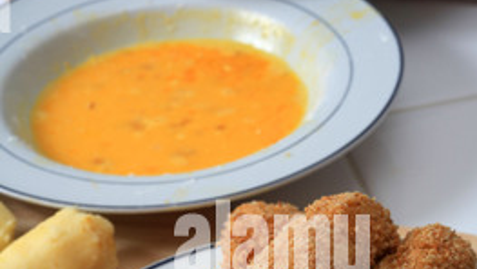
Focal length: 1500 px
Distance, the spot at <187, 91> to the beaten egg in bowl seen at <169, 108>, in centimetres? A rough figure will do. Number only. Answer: 2
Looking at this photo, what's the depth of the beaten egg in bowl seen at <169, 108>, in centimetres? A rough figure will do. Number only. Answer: 72
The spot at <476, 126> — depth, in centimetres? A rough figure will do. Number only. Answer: 70
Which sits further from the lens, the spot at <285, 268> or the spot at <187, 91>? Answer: spot at <187, 91>
